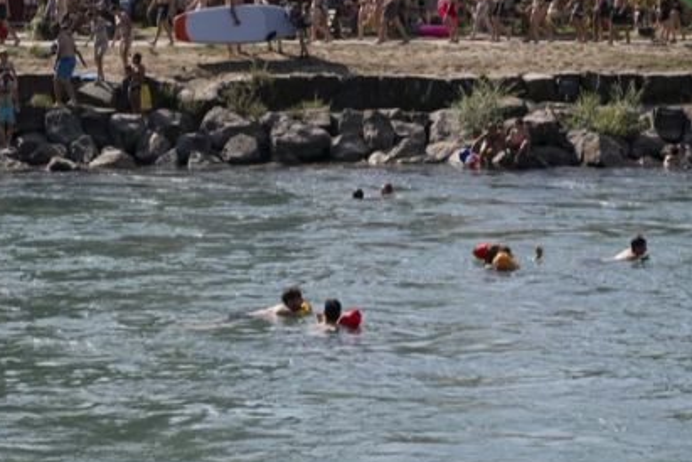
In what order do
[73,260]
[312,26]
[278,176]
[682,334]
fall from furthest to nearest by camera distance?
[312,26], [278,176], [73,260], [682,334]

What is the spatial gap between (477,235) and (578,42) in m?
13.9

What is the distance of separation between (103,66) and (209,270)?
13.8 meters

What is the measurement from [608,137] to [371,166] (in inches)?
163

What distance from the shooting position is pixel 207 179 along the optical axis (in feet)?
107

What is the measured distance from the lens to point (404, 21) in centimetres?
4200

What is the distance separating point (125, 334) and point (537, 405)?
16.1 feet

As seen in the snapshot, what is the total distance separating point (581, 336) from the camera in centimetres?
2102

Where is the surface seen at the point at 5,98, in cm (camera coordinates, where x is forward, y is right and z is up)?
(3417, -582, 226)

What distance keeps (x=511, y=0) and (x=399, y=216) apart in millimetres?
15878

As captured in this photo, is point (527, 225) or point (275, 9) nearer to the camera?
point (527, 225)

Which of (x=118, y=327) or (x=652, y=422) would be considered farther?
(x=118, y=327)

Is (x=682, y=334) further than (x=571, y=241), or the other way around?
(x=571, y=241)

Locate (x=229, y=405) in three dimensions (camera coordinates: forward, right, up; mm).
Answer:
(17980, -1037, -1554)

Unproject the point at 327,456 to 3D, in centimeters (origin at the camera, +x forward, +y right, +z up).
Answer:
(1639, -15, -182)

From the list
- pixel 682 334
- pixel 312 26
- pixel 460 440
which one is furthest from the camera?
pixel 312 26

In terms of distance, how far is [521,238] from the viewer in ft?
87.7

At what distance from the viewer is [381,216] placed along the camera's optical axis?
2869cm

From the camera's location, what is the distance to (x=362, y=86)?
36.8m

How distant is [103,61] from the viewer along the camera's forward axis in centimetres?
3773

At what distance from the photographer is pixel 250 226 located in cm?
2764

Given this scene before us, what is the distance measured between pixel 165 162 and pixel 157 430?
17.4 meters

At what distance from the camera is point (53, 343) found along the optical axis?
67.2 ft
